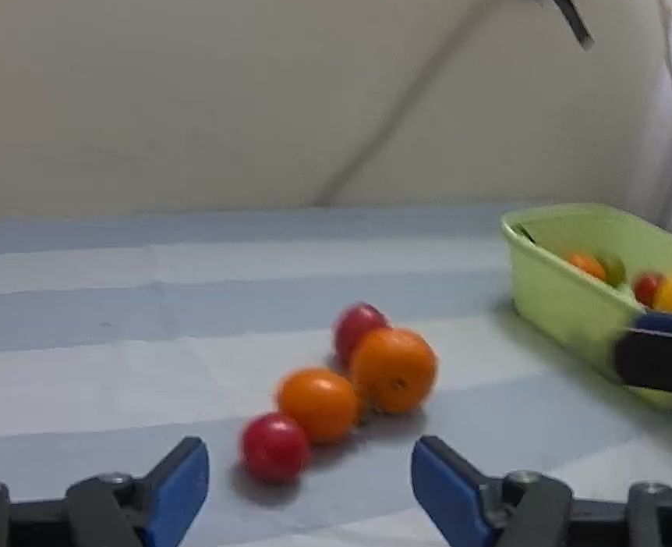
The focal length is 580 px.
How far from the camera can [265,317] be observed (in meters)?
0.305

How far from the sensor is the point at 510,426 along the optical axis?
0.829 ft

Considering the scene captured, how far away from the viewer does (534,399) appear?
27.5cm

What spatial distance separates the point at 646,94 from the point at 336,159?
40.2 centimetres

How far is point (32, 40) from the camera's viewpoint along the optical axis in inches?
12.97

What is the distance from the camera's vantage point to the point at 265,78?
0.416m

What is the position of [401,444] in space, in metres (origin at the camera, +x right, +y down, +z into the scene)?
(0.027, 0.070, 0.232)

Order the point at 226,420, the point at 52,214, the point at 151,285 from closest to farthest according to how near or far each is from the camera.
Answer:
1. the point at 226,420
2. the point at 151,285
3. the point at 52,214

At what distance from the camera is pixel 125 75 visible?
371mm

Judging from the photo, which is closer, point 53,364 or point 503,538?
point 503,538

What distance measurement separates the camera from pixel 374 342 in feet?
0.782

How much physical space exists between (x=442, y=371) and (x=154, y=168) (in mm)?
260

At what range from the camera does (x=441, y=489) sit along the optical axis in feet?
0.370

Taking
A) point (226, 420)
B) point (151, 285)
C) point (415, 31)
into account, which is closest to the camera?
point (226, 420)

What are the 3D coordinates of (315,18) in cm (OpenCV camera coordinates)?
(-1.4, -19.2, 40.9)

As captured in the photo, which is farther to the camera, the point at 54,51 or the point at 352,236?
the point at 352,236

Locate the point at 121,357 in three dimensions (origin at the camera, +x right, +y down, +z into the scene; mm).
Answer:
(-99, 38, 254)

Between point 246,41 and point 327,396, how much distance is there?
0.286 metres

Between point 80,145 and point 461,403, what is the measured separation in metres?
0.307

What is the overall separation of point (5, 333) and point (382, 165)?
0.339m

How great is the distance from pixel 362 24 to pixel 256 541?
0.379 m

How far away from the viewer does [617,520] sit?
0.084 meters

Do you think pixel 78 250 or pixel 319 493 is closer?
pixel 319 493
